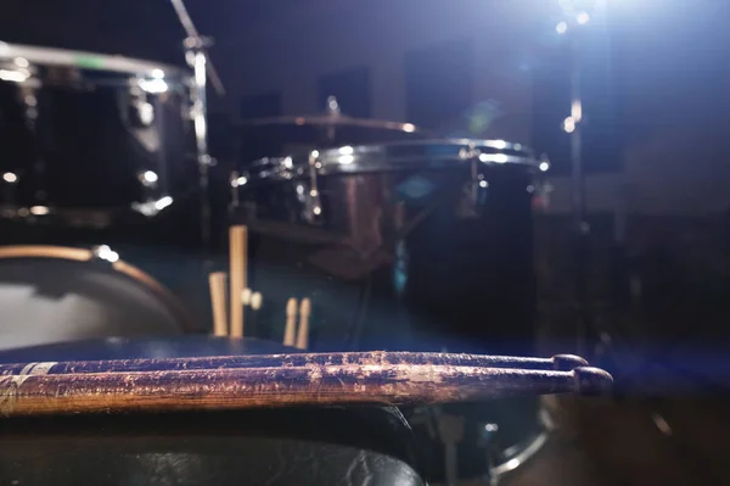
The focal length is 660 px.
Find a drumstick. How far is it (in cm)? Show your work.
Pixel: (237, 278)
Endpoints: (236, 336), (237, 227)
Span in the image = sqrt((237 - 236)^2 + (336 - 227)^2) = 109 px
Physical span: about 16.4 cm
Distance = focal length * physical span / span in the image = 660 * 16.4 / 109 = 99.3 cm
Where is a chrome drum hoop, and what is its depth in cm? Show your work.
Pixel: (392, 158)
Endpoints: (231, 180), (545, 158)
Span in the image = sqrt((545 - 231)^2 + (180 - 158)^2) = 315 px
Physical span: about 38.3 cm
Distance = focal length * physical span / span in the image = 660 * 38.3 / 315 = 80.2 cm
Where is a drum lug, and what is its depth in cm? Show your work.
Pixel: (313, 191)
Endpoints: (313, 223), (314, 150)
Span in the image = sqrt((314 - 313)^2 + (223 - 150)^2) = 73 px
Physical span: about 9.0 cm
Distance = focal length * physical span / span in the image = 660 * 9.0 / 73 = 81.4 cm
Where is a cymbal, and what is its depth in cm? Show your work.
Pixel: (332, 122)
Endpoints: (240, 122), (420, 129)
Span in the image = sqrt((420 - 240)^2 + (129 - 122)^2) = 180 px
Physical span: about 33.1 cm
Distance = focal length * physical span / span in the image = 660 * 33.1 / 180 = 121.4 cm
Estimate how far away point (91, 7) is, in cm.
148.4
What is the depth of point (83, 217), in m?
1.062
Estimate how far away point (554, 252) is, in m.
1.392
